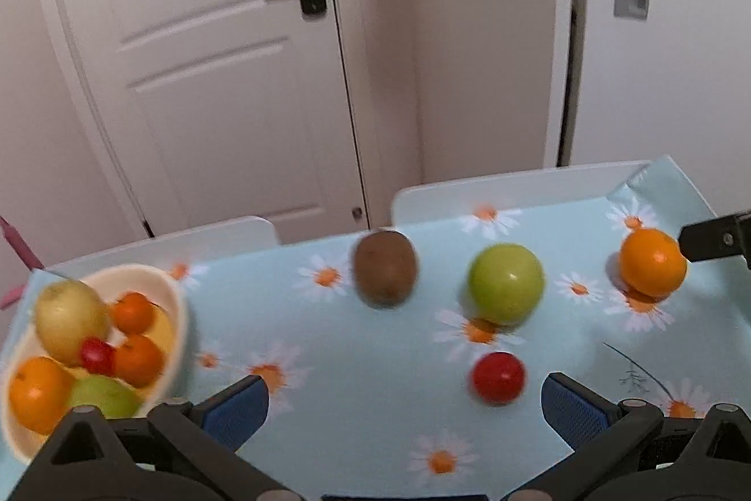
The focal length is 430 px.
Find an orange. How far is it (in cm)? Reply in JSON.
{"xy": [653, 263], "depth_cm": 28.3}
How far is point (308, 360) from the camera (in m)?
0.291
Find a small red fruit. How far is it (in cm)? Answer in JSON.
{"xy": [499, 377], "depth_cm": 24.5}
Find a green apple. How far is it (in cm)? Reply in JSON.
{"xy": [506, 283], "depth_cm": 27.2}
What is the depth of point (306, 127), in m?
1.162
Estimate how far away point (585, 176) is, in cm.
38.2
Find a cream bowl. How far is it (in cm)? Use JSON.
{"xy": [179, 320], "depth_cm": 27.7}
